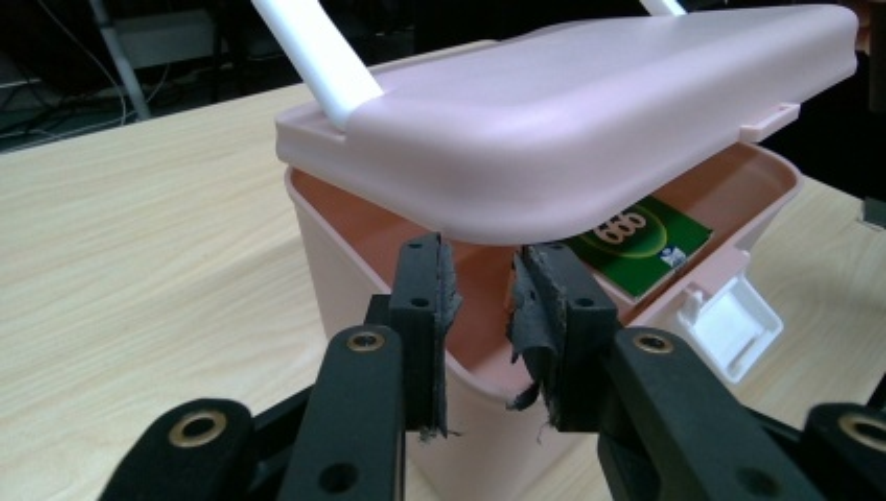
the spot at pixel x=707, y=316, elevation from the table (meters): 0.11
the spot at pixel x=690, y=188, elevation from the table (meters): 0.09
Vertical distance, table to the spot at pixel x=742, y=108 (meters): 0.17
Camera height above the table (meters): 0.24
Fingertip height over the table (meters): 0.16
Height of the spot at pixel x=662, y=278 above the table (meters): 0.08
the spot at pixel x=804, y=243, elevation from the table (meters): 0.00
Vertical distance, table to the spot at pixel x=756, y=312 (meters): 0.11
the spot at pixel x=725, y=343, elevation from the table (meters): 0.11
